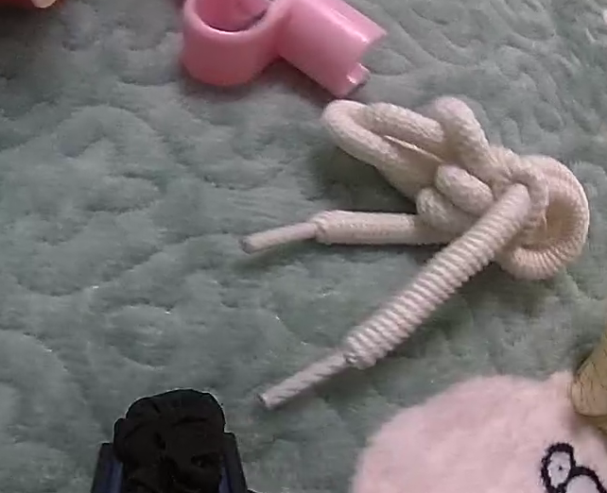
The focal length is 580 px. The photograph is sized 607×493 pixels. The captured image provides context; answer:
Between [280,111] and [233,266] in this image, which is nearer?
[233,266]

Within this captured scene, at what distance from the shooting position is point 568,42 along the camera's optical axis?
228 mm

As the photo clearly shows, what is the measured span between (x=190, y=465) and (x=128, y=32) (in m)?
0.124

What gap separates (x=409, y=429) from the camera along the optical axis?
0.424ft

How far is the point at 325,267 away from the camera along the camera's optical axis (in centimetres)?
14.2

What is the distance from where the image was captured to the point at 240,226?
0.460 ft

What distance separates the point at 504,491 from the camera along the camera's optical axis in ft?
0.422

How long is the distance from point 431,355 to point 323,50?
8.6cm

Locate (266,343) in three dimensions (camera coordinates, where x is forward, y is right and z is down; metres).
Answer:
(0.127, -0.008, 0.021)

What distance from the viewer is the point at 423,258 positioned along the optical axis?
0.152 meters

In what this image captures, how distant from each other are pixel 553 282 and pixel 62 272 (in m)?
0.138

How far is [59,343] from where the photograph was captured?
11.3 cm

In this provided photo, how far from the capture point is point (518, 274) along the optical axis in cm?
15.5

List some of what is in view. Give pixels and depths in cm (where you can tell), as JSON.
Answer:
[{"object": "knotted white cord", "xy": [457, 207]}, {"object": "black hair scrunchie", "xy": [170, 459], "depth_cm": 10.0}, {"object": "pink plastic clip", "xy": [260, 22], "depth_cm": 15.0}]

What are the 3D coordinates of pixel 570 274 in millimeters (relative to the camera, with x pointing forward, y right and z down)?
(172, 86, 6)

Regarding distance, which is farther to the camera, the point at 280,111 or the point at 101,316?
the point at 280,111

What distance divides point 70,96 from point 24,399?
82 mm
